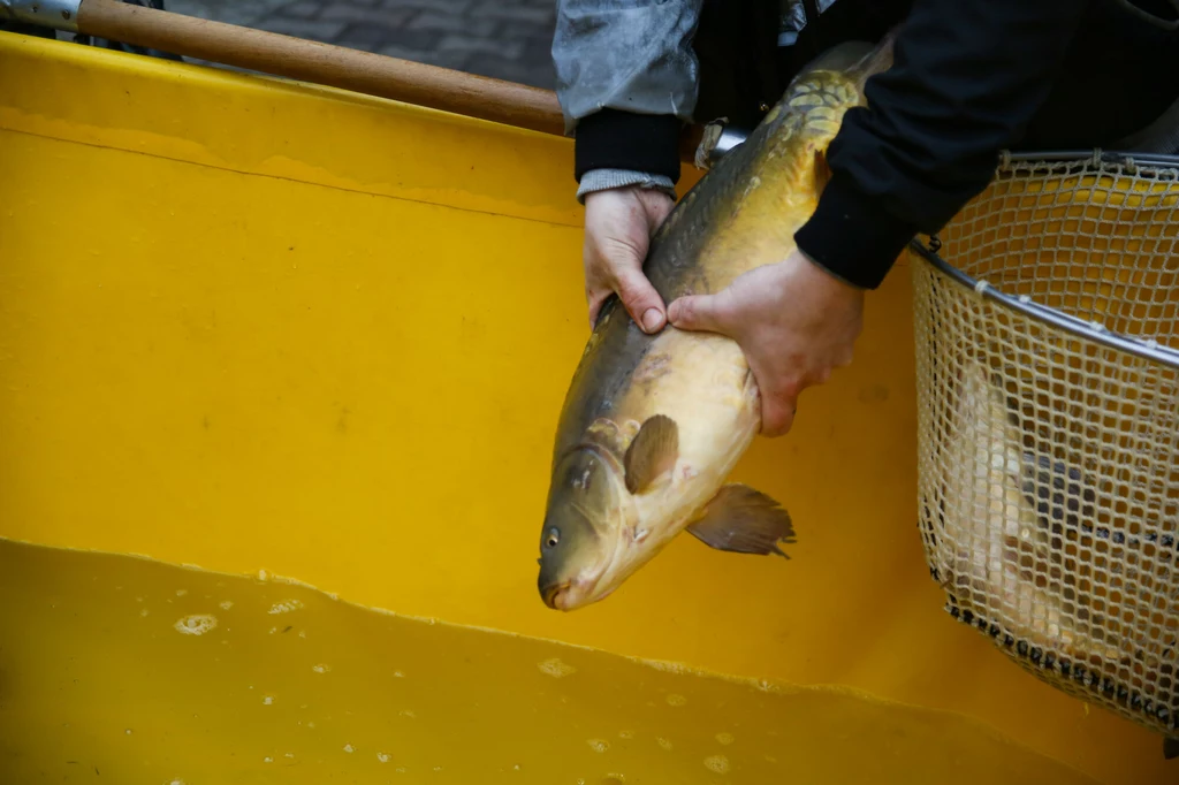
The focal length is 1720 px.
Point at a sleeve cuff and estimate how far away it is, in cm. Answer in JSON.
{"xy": [852, 236], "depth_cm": 135.1}
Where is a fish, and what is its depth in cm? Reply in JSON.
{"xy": [679, 378], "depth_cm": 143.8}
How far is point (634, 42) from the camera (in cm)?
155.6
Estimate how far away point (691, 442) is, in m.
1.427
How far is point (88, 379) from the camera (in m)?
1.930
